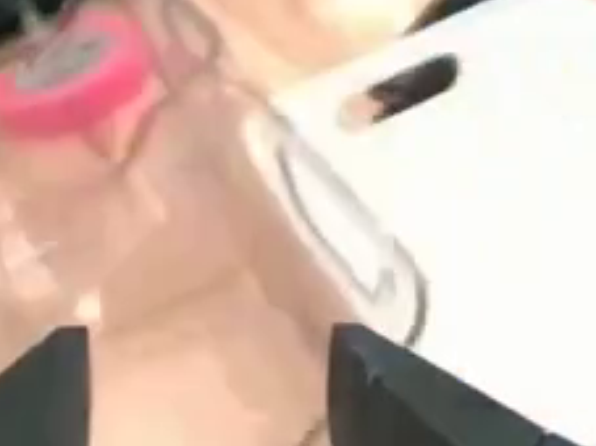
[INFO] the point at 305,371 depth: 34.7 centimetres.
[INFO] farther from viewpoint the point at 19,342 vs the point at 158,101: The point at 158,101.
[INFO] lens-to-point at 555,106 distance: 33.0 centimetres.
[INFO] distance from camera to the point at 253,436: 32.8 centimetres.
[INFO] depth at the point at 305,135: 33.7 centimetres.
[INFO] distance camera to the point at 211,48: 58.7 centimetres.
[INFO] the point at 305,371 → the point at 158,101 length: 26.1 centimetres.
